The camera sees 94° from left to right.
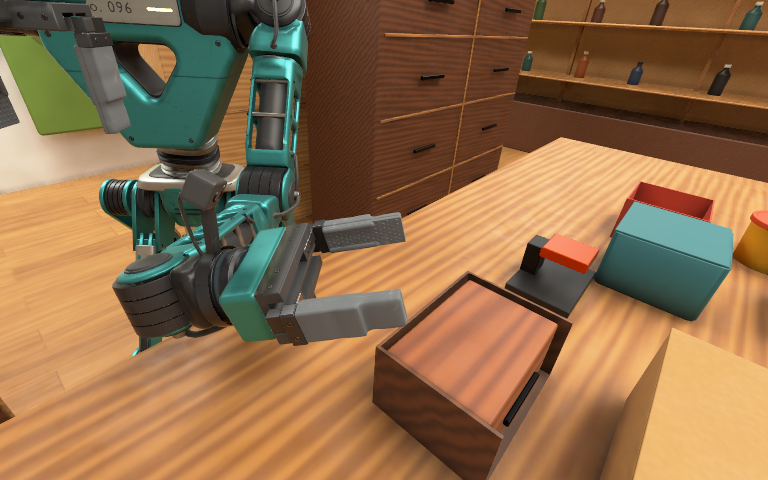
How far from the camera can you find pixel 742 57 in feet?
9.466

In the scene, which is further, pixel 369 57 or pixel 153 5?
pixel 369 57

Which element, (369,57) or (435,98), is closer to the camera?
(369,57)

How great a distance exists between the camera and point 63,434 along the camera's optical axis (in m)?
0.315

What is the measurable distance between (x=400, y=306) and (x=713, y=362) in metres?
0.267

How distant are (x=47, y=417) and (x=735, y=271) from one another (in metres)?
0.940

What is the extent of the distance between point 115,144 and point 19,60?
27.43 inches

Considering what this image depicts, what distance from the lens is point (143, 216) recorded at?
80.8 cm

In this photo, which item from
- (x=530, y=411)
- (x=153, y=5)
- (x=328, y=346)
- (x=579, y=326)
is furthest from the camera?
(x=153, y=5)

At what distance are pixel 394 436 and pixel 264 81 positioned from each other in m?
0.544

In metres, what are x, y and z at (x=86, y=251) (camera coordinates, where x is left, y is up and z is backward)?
(1.540, -0.060, -1.860)

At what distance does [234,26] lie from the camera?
575 mm

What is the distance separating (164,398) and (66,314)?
1581mm

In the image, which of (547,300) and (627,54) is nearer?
(547,300)

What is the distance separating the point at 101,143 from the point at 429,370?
10.664 feet

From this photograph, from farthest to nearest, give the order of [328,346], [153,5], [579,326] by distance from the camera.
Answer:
[153,5], [579,326], [328,346]

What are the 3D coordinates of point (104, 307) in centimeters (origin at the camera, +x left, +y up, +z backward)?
(118.7, -28.7, -152.6)

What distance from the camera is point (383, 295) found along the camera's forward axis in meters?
0.243

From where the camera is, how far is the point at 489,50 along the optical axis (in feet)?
6.652

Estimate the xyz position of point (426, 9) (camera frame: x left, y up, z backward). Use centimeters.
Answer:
(-18.0, 97.5, -152.0)

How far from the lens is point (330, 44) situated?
1553 millimetres

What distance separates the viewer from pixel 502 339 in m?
0.338

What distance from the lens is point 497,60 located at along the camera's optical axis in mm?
2139
